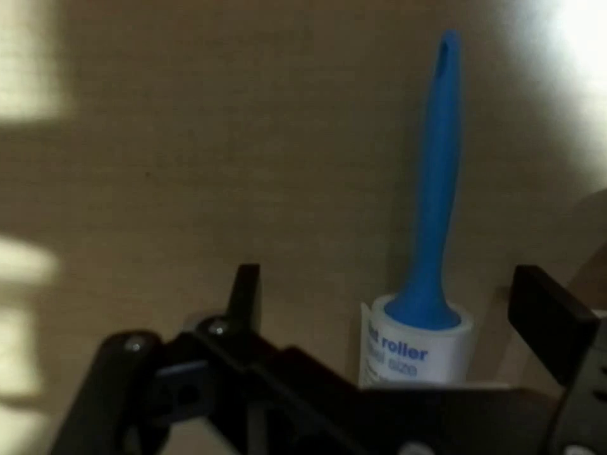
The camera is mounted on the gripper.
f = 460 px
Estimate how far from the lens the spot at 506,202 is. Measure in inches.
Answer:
6.4 inches
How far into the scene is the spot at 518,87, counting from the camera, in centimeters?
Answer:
15.2 centimeters
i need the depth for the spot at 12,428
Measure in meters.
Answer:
0.185 meters
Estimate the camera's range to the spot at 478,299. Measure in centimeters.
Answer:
17.0 centimeters
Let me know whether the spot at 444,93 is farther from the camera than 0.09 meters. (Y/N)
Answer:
Y
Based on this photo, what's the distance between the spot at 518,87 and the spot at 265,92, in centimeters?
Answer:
8.2 centimeters
